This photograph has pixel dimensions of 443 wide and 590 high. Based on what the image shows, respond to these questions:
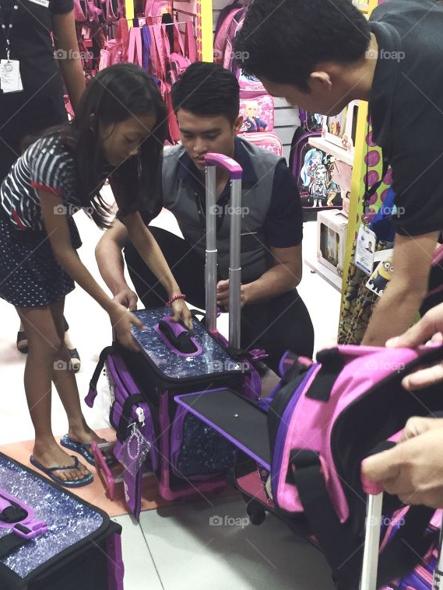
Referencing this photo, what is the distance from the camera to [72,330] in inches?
147

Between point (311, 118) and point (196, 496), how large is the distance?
341 centimetres

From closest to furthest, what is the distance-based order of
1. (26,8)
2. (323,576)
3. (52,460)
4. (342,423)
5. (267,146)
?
(342,423) → (323,576) → (52,460) → (26,8) → (267,146)

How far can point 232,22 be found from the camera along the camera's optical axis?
16.6ft

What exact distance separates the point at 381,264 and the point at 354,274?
0.98 ft

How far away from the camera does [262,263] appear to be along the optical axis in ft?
9.18

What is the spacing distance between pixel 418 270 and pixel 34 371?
1.27 metres

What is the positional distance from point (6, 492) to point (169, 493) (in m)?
0.68

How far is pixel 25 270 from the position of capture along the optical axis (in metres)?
2.37

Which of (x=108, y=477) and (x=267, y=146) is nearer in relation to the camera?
(x=108, y=477)

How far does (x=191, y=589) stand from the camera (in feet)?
6.99

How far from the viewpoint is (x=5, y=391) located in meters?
3.16

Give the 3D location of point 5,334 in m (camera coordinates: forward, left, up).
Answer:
(3.67, 0.98, -0.18)

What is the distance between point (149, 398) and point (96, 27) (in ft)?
21.7

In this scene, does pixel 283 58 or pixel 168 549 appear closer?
pixel 283 58

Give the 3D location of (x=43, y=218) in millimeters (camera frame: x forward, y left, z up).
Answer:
(2296, 502, 215)

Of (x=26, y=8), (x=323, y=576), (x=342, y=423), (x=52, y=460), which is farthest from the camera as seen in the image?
(x=26, y=8)

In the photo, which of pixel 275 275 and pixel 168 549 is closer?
pixel 168 549

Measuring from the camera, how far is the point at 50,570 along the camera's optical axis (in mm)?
1592

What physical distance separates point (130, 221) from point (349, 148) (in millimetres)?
1655

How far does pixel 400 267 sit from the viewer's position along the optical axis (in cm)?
182

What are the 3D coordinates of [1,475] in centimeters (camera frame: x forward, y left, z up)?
(188, 51, -42)

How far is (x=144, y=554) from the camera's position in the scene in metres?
2.26
